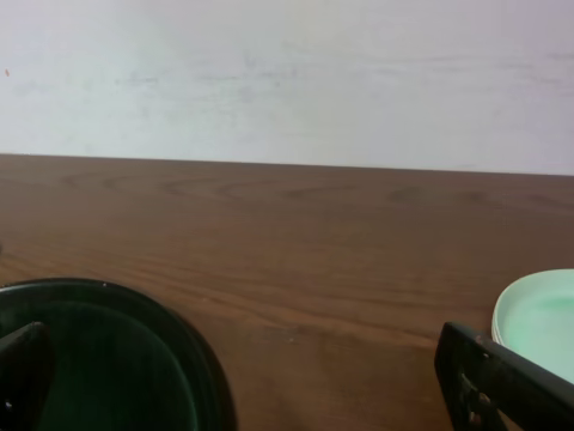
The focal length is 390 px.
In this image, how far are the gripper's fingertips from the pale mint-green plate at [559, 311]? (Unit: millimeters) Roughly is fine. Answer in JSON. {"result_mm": 328}
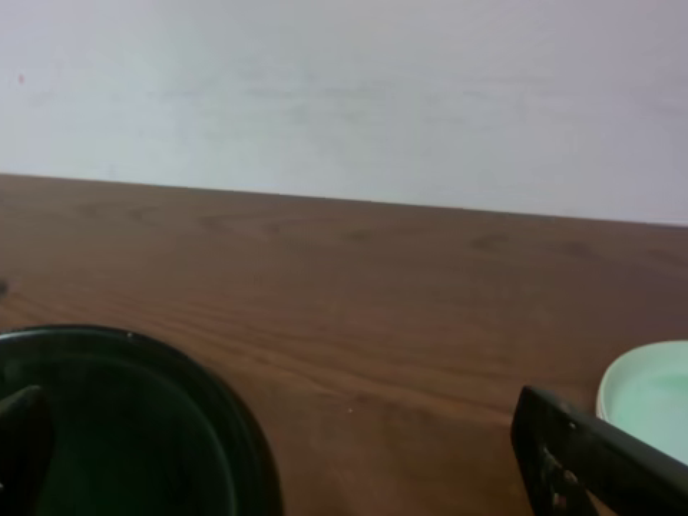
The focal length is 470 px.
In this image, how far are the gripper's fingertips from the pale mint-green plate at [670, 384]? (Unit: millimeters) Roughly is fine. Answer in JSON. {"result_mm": 332}
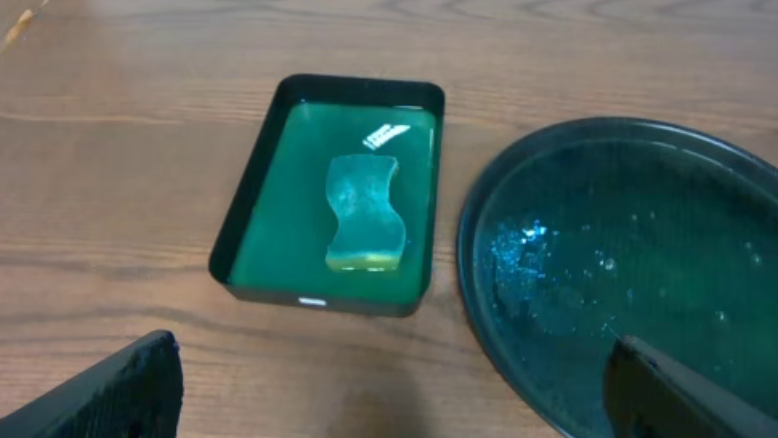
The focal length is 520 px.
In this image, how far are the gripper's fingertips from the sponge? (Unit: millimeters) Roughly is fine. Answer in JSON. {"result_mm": 362}
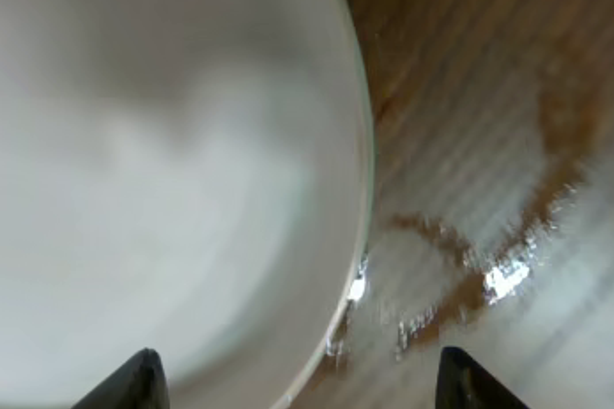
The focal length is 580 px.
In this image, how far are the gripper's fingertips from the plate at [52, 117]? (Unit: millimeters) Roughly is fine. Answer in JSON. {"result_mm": 83}
